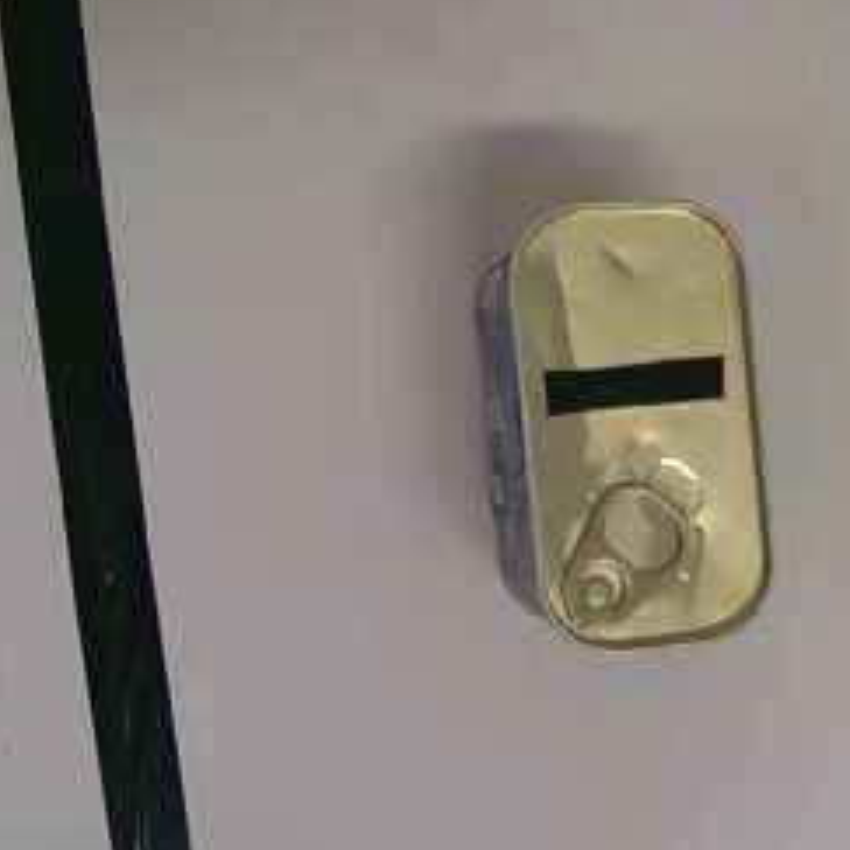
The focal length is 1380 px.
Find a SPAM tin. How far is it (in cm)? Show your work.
Position in the image: (638, 334)
Edges: (597, 205), (641, 644)
Size in pixels = sqrt((641 - 597)**2 + (644 - 205)**2) = 441 px
True size ~ 9.9 cm
Distance from the camera = focal length * true size / size in pixels = 1380 * 9.9 / 441 = 31.0 cm
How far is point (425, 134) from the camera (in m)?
0.349
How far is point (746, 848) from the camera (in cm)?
36.4
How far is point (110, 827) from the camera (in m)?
0.319
